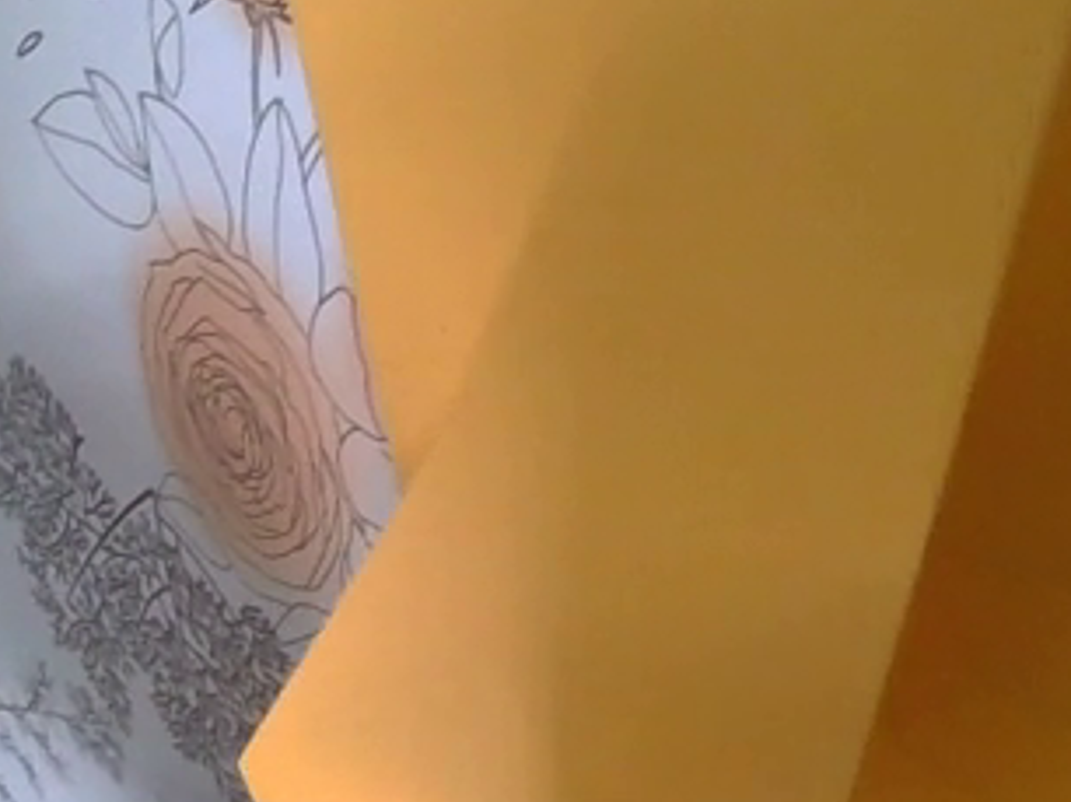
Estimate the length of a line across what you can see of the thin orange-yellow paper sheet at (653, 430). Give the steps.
True size: about 2.9 cm
Endpoints: (470, 372), (927, 517)
Size in the image = sqrt((927 - 470)^2 + (517 - 372)^2) = 479 px
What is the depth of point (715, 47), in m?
0.069
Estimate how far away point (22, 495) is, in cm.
20.6
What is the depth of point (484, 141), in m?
0.101
